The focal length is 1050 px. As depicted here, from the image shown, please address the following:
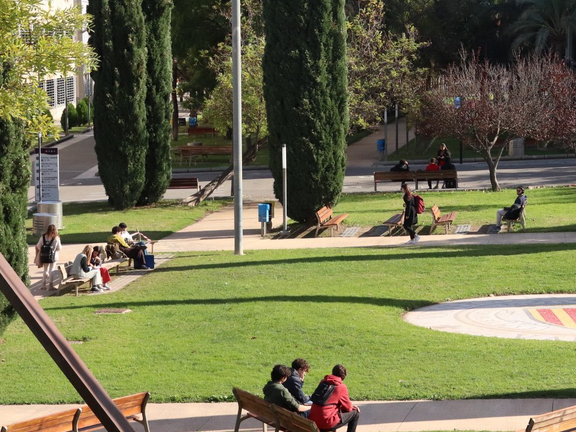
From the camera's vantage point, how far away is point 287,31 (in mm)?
28628

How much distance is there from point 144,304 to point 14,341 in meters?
2.93

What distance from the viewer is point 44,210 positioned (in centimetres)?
2939

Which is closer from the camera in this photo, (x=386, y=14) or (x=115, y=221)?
(x=115, y=221)

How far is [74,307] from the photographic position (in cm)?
1958

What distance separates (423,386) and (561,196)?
21.4 metres

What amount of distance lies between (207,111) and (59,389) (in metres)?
27.8

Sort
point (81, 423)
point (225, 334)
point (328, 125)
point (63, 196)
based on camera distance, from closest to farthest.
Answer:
point (81, 423)
point (225, 334)
point (328, 125)
point (63, 196)

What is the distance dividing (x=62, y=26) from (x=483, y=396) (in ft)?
22.4

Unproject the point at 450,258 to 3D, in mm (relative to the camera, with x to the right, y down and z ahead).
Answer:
(3574, 938, 23076)

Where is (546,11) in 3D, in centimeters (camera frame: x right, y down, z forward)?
(1391, -1100, 5608)

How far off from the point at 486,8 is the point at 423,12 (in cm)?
410

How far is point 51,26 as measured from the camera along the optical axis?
12317 mm

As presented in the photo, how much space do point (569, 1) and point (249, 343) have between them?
145ft

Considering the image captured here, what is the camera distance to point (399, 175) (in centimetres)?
3721

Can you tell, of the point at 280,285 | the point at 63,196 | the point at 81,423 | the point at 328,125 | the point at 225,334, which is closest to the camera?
the point at 81,423

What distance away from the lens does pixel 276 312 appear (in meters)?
18.1

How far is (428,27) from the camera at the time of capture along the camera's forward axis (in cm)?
6199

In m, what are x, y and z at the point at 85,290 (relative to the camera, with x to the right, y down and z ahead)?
(-4.10, 1.51, 21.52)

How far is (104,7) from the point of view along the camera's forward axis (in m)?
32.1

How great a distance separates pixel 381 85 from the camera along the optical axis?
42.6 m

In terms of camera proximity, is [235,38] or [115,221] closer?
[235,38]

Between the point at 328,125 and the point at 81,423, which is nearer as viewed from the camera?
the point at 81,423
